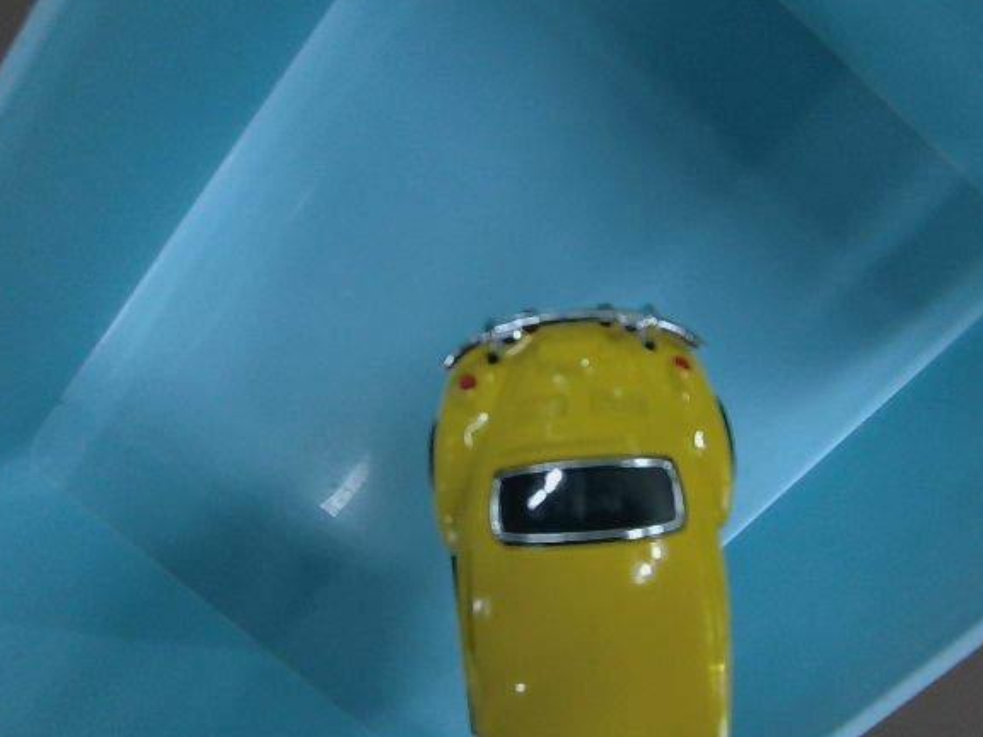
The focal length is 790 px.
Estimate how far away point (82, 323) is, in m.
0.275
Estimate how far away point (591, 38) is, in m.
0.243
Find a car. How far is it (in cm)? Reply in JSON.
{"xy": [584, 444], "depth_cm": 11.2}
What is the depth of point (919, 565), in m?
0.198
